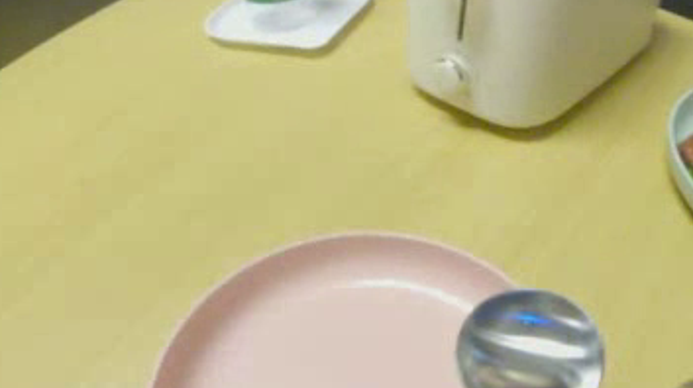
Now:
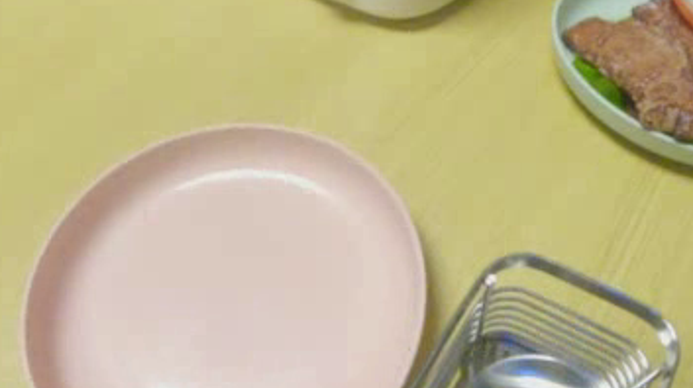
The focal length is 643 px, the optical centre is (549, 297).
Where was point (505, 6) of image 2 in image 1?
[616, 116]
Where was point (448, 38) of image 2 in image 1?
[565, 148]
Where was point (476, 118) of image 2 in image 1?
[601, 231]
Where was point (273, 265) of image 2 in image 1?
[413, 376]
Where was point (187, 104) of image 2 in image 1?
[306, 203]
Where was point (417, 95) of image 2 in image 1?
[541, 206]
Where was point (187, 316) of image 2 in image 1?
out of view
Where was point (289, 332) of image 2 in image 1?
out of view
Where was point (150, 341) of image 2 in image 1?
out of view
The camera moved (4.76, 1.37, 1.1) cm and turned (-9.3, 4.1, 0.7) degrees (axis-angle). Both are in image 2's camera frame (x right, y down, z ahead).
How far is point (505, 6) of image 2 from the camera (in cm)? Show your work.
Same point in image 1: (616, 116)
Lens distortion: too large to triangulate
Depth ≈ 42.5 cm
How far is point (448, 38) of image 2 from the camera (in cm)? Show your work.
Same point in image 1: (565, 148)
Lens distortion: too large to triangulate
Depth ≈ 40.1 cm
